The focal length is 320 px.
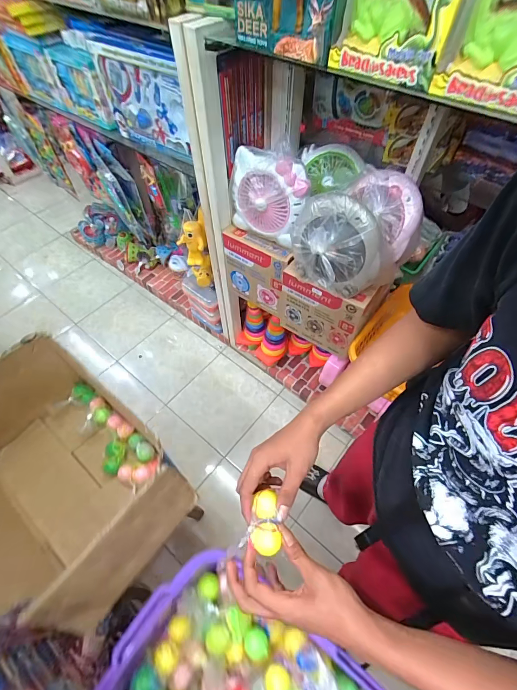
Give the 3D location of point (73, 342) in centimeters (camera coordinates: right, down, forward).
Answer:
(-104.8, -1.7, 182.4)

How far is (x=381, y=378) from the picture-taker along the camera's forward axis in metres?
0.460

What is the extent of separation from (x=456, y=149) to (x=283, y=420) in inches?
45.42

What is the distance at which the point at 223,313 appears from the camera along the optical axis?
1.539m

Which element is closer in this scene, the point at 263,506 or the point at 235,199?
the point at 263,506

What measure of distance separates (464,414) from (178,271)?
173.3cm

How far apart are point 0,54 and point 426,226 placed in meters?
1.842

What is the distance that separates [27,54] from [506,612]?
6.546 ft

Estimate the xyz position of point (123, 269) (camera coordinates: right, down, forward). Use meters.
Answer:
(-0.836, -0.465, 1.982)

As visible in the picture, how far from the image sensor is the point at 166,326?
71.69 inches

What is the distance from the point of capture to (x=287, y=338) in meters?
1.511

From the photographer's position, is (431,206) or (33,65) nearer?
(33,65)

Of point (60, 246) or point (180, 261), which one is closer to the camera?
point (180, 261)

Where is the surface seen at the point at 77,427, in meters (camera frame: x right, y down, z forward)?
(-0.451, 0.204, 0.801)

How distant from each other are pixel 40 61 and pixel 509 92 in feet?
5.174

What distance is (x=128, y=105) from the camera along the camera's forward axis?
107.4 cm

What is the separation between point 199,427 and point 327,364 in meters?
0.663

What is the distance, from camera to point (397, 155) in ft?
3.231

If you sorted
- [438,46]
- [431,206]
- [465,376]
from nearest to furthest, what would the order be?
[465,376] → [438,46] → [431,206]

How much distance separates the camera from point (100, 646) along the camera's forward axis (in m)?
0.914

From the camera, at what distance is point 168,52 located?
2.750 ft

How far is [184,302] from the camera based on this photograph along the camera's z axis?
1792 millimetres

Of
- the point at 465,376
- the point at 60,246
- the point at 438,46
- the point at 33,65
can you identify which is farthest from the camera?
the point at 60,246
